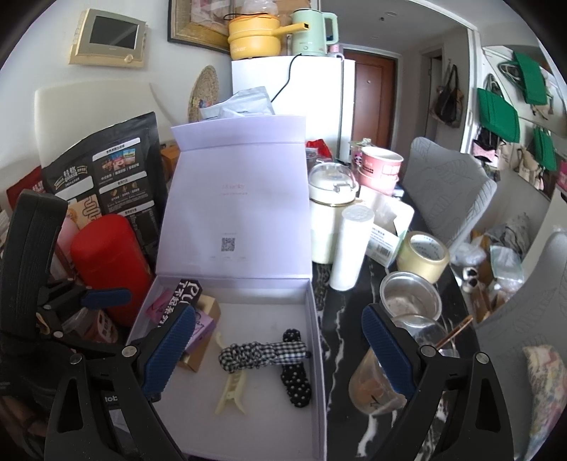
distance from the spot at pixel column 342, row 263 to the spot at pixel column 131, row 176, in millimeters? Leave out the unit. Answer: 346
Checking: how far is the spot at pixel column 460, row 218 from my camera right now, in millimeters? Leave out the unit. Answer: 379
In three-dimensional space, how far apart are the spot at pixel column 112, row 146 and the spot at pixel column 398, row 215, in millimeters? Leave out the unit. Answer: 478
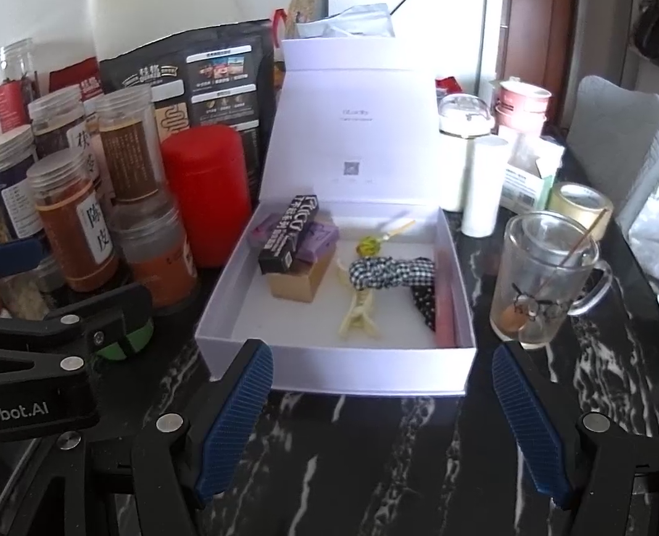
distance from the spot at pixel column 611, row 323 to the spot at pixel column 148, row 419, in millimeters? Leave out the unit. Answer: 479
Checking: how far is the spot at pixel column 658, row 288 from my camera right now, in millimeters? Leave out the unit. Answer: 1229
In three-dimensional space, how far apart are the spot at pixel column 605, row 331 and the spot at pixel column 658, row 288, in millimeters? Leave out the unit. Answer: 1472
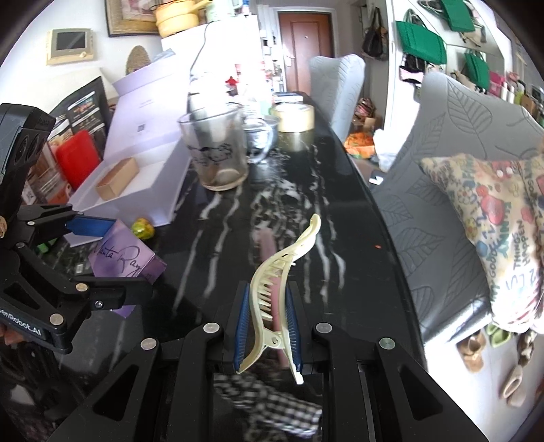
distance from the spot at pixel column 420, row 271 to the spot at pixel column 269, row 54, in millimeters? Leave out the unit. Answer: 1878
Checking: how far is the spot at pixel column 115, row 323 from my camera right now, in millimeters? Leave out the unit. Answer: 158
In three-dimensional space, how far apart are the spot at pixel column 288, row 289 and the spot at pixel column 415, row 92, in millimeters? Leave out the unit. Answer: 2114
